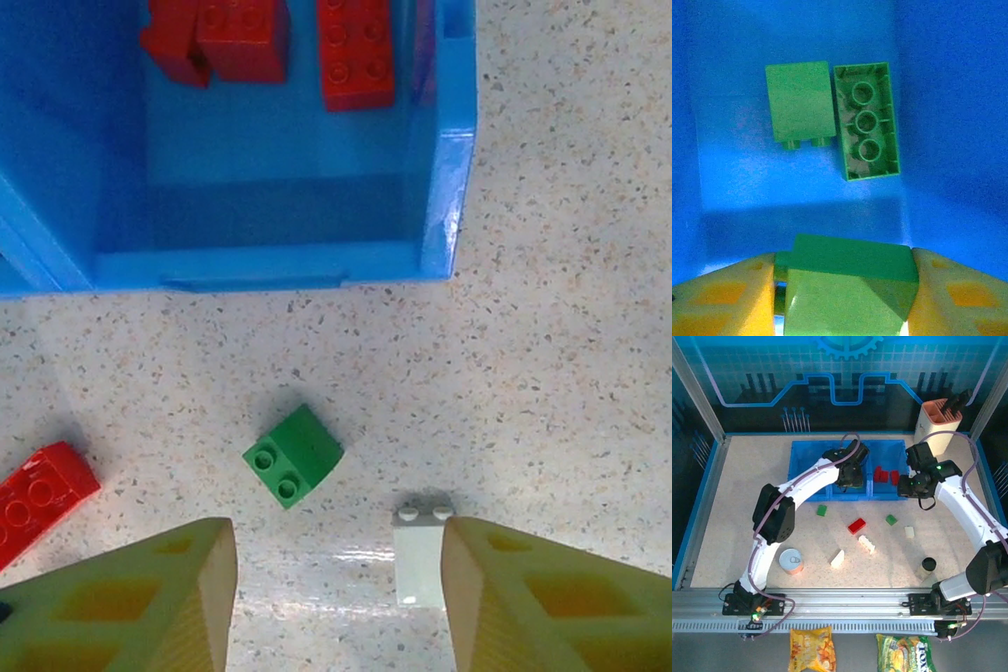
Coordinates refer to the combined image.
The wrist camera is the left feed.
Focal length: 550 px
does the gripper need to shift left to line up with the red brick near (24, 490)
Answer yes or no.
Yes.
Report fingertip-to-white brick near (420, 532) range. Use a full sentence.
The white brick near (420, 532) sits 16.9 centimeters from the gripper's fingertips.
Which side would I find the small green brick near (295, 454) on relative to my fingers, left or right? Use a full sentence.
In the photo, the small green brick near (295, 454) is found to the left of the gripper.
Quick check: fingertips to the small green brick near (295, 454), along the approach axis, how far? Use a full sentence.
Counting only the direction the gripper points, the small green brick near (295, 454) is ahead of the jaw tips by 12.7 centimeters.
